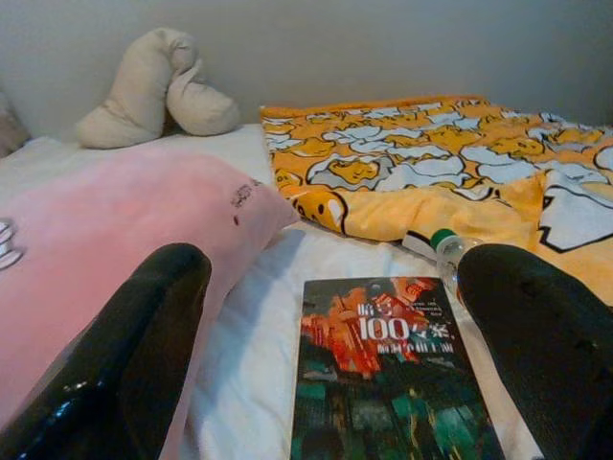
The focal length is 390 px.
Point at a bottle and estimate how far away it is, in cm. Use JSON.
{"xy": [449, 251], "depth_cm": 40.3}
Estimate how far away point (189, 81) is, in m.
1.131
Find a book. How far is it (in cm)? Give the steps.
Position in the image: (392, 384)
Opposite edges: (298, 368), (471, 368)
Apparent span = 471 − 298 = 173 px
Real span ≈ 13.5 cm
Distance = focal length × real span / apparent span = 390 × 13.5 / 173 = 30.4 cm
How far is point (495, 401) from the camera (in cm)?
28.0
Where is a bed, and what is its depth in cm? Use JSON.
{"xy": [249, 384], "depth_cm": 31.6}
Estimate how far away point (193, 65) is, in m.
1.141
